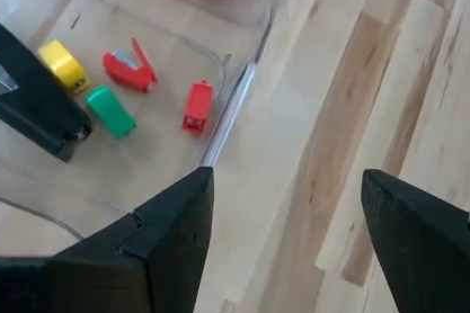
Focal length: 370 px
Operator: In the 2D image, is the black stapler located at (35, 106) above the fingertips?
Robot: yes
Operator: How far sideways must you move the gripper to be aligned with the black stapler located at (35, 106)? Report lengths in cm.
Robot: left by 15.9 cm
